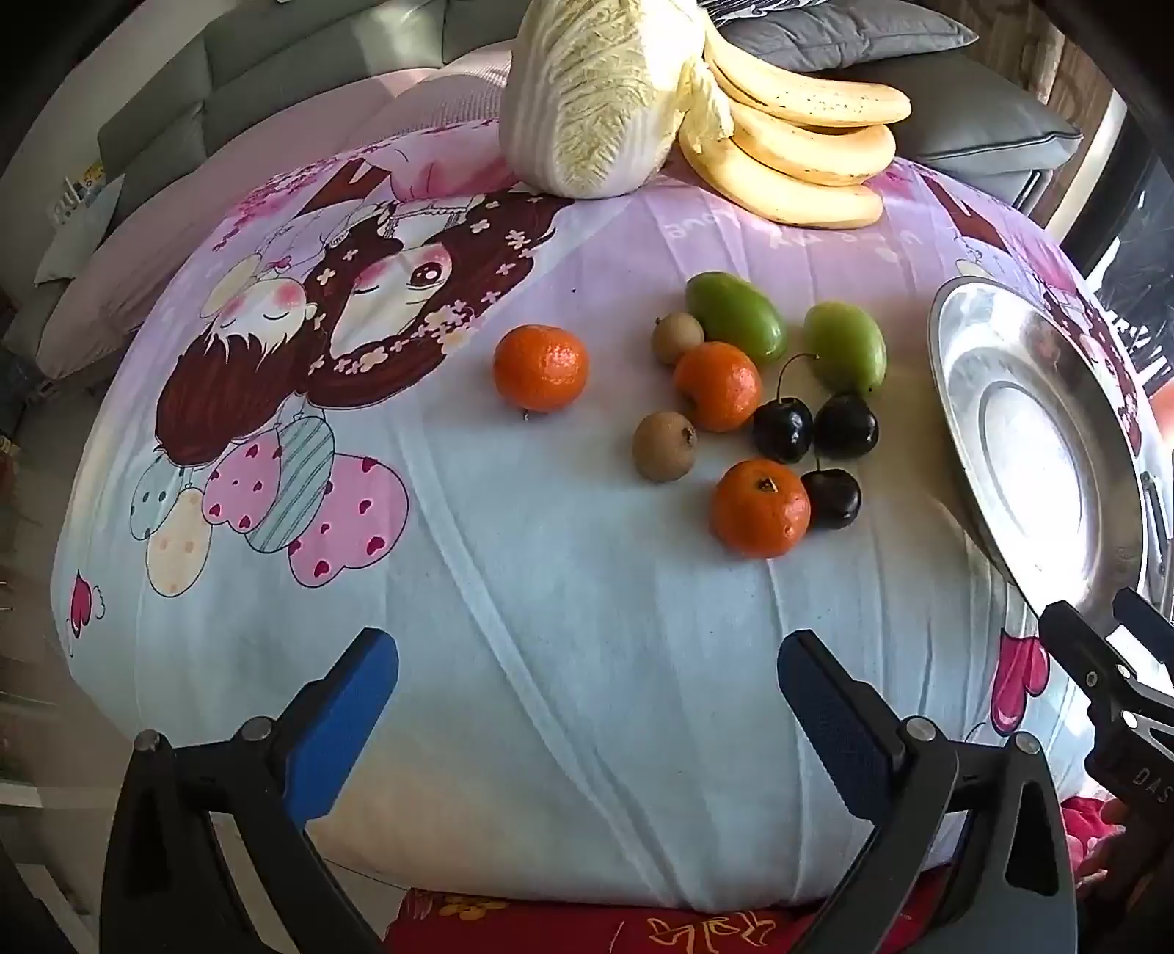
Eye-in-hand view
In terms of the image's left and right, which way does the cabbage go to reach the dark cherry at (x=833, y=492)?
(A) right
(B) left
(A) right

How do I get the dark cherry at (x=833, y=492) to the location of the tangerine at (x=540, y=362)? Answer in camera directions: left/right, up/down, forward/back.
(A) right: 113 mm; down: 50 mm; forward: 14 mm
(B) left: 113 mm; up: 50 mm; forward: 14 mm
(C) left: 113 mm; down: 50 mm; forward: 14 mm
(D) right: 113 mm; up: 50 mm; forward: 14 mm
(B) left: 113 mm; up: 50 mm; forward: 14 mm

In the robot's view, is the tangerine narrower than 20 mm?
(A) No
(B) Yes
(A) No

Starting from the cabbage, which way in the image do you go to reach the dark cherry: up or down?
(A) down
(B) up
(A) down

